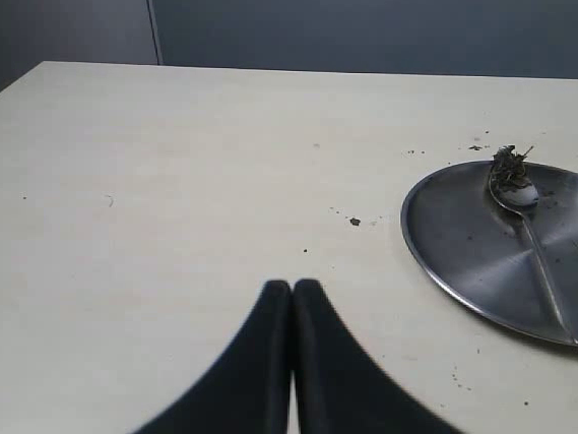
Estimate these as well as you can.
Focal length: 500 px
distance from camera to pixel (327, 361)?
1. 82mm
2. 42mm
1.
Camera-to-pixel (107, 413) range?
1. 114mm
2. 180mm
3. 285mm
3.
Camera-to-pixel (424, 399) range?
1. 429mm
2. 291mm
2.
